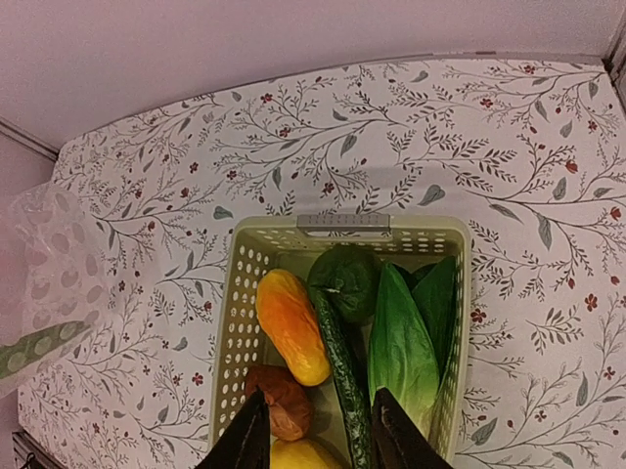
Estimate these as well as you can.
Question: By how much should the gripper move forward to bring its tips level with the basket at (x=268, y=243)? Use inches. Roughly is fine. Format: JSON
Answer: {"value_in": 10}

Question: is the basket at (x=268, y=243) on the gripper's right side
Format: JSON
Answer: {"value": false}

